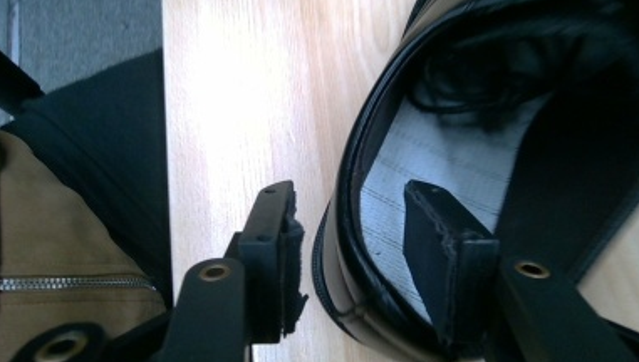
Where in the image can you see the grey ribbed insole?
(435, 175)

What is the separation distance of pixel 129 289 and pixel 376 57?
0.703 ft

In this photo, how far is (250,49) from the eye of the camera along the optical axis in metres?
0.21

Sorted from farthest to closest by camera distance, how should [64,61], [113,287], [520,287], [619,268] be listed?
[64,61] > [113,287] > [619,268] > [520,287]

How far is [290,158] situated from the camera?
19.6cm

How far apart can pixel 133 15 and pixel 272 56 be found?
0.92 metres

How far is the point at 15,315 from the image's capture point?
181 millimetres

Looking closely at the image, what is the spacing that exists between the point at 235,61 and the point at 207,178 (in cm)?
7.0

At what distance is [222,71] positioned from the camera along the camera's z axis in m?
0.21

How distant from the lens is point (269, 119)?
7.91 inches

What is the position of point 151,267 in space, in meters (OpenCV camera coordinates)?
(-0.128, 0.066, 0.276)

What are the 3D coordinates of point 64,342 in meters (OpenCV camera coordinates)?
(-0.040, 0.025, 0.056)

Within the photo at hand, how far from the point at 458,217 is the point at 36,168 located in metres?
0.26

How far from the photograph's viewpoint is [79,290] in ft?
0.69

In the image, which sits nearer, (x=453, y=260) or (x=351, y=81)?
(x=453, y=260)

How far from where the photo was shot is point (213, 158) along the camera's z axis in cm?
19.9

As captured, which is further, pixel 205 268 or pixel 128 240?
pixel 128 240

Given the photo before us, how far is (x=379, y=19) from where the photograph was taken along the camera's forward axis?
0.21 metres
